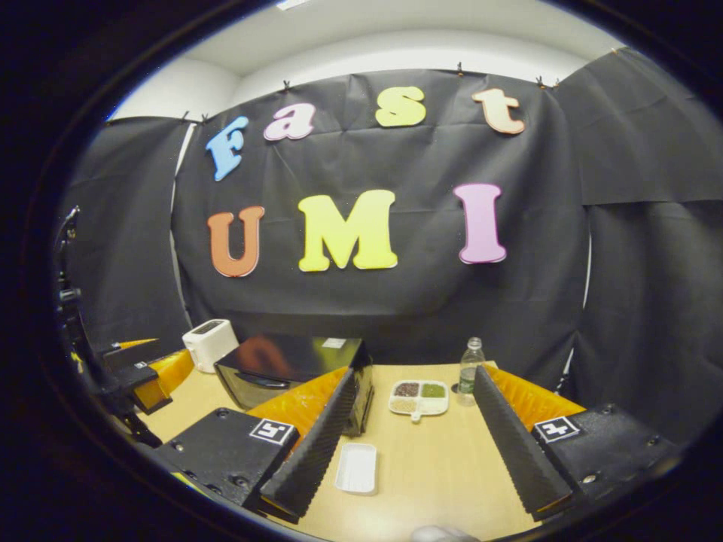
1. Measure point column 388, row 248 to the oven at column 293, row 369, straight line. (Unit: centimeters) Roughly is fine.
The distance is about 51 cm.
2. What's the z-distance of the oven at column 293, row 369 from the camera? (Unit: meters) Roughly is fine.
I'd say 0.45 m.
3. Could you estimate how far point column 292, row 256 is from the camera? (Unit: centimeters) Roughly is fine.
83 cm.
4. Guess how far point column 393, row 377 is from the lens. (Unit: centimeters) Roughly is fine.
It's about 66 cm away.
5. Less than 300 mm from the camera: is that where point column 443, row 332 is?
No.
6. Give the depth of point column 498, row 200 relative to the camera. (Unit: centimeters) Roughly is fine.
About 65 cm from the camera.
